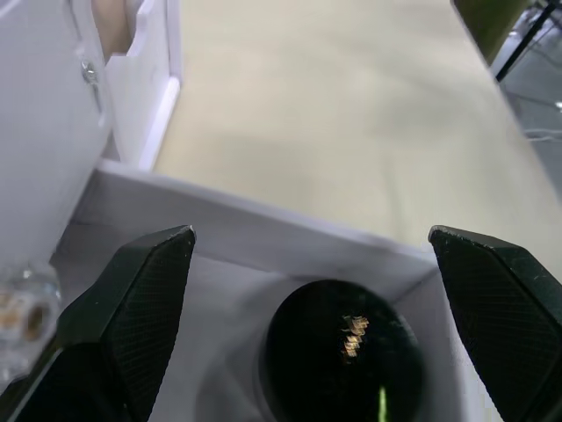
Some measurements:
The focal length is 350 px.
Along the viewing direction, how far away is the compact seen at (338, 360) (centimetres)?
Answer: 9.5cm.
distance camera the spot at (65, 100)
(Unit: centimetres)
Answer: 8.9cm.
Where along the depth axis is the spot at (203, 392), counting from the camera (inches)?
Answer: 4.6in.
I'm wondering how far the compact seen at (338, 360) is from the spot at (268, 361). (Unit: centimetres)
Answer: 2.1cm.
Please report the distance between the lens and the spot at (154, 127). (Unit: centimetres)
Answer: 19.8cm.
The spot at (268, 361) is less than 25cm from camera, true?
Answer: Yes.
